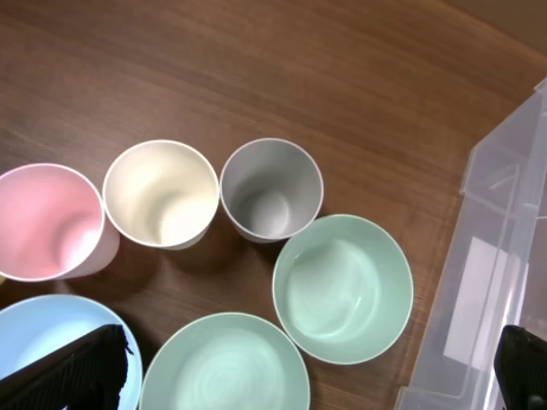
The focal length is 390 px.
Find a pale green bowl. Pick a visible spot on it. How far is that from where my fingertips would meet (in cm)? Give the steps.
Where the fingertips would meet: pixel (309, 344), depth ~ 9.5 cm
Pale green bowl: pixel (343, 283), depth ~ 35.9 cm
Forward = object depth - fingertip depth = 35.9 - 9.5 = 26.4 cm
Right of the fingertips ~ 2.9 cm
Down from the fingertips ~ 3.6 cm
Straight-line distance = sqrt(forward**2 + right**2 + down**2) = sqrt(26.4**2 + 2.9**2 + 3.6**2) = 26.8 cm
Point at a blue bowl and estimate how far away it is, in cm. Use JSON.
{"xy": [45, 321], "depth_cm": 28.9}
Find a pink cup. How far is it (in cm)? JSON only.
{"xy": [45, 237], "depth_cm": 30.3}
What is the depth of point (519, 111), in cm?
34.7
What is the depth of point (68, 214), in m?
0.31
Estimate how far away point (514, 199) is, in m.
0.28
